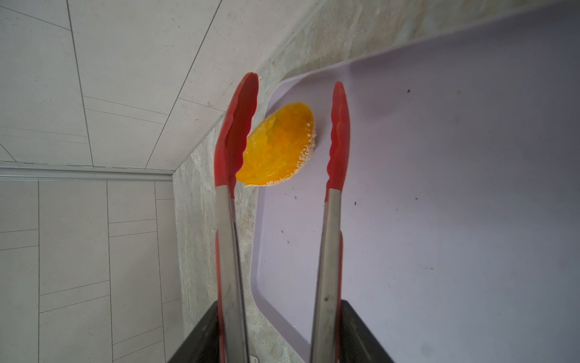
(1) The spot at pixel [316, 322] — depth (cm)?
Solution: 8.4 centimeters
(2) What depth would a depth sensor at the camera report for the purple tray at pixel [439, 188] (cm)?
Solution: 13.0 centimeters
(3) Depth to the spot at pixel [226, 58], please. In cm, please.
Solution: 28.4 centimeters
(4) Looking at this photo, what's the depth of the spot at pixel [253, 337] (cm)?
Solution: 31.1 centimeters
